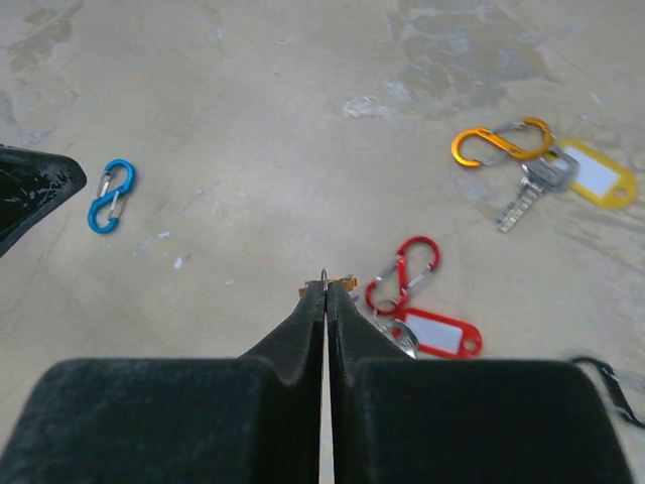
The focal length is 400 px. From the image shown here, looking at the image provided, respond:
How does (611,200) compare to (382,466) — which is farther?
(611,200)

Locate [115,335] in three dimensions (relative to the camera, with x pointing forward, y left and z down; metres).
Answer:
(0.257, 0.140, 0.058)

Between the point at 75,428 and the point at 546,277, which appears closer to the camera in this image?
the point at 75,428

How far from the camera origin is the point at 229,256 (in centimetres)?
24.7

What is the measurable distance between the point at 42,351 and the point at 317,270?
20.0 centimetres

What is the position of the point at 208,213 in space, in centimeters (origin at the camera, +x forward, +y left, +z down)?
(25.3, 7.7, -2.2)

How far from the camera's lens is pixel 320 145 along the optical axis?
9.55 inches

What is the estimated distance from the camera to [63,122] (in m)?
0.284

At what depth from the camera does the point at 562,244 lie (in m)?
0.209

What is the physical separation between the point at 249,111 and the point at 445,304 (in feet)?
0.558

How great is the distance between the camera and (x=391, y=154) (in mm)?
233

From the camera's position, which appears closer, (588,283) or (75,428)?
(75,428)

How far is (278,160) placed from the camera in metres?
0.247

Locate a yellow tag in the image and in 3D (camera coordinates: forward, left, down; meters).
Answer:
(602,174), at (0.206, -0.144, -0.038)

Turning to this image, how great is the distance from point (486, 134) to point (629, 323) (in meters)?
0.122

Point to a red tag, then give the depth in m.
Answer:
(435, 334), 0.215 m

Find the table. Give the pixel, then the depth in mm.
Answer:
(253,91), 256 mm

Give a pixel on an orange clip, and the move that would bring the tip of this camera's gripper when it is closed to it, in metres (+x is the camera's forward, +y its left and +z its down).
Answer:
(501,144), offset (0.066, -0.095, -0.072)

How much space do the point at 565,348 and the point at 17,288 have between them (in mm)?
352

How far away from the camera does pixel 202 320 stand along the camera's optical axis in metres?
0.246

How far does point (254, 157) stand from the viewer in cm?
25.1
